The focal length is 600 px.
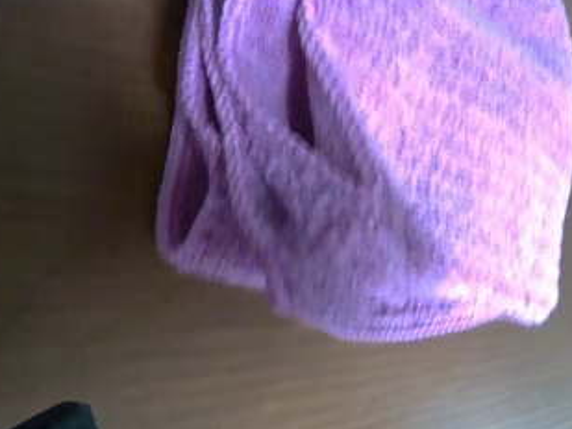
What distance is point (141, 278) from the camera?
0.141 meters

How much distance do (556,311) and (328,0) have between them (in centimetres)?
19.6

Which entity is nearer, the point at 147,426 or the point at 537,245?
the point at 147,426

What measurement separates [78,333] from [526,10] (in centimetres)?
17.7

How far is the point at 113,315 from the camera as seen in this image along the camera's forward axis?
5.34 inches

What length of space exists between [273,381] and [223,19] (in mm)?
92

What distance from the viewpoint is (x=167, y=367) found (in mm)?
142

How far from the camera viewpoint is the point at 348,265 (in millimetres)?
118

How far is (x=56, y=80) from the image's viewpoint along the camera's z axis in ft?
0.436

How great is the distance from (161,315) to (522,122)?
112 millimetres

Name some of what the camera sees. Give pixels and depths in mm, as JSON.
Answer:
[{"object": "cloth", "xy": [385, 110], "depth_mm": 137}]

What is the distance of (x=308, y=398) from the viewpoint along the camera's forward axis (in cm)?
16.6

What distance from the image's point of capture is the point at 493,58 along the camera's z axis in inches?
6.51

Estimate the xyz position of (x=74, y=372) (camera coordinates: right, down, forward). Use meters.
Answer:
(-0.043, 0.033, 0.130)

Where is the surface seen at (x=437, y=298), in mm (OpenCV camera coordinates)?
(36, 20, 140)

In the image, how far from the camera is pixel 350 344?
178mm

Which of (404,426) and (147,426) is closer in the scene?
(147,426)

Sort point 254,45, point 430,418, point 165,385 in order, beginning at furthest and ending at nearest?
point 430,418
point 165,385
point 254,45
